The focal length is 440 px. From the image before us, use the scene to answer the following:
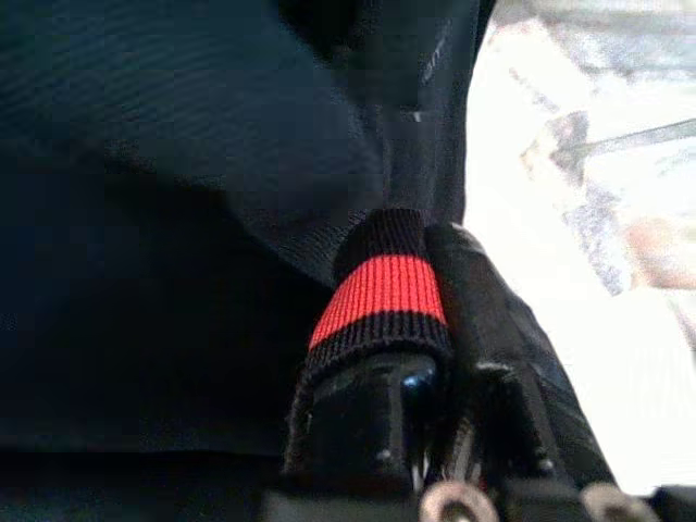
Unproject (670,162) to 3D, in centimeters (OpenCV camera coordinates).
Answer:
(59.8, -17.4, 80.9)

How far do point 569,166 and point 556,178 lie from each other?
0.038 meters

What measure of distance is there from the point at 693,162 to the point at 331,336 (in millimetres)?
996

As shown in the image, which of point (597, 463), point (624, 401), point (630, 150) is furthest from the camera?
point (630, 150)

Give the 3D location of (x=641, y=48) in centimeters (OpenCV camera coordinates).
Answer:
(61.5, -43.6, 91.6)

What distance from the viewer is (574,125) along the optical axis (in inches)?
33.96

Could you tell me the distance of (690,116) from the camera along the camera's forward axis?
84.0 cm

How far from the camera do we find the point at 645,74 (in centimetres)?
89.0

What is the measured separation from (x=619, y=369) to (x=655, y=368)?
0.052 meters

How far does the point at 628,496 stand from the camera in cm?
5.9

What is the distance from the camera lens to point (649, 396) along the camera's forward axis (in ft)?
2.138

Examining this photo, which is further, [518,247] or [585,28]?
[585,28]

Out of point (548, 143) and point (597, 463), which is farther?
point (548, 143)

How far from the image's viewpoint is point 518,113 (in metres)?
0.890

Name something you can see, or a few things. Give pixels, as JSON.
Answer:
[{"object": "red band", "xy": [381, 288]}]

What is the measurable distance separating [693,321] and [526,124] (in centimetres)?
45.3

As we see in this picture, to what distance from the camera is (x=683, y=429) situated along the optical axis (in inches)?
24.70

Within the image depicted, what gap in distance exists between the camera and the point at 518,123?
0.881 metres
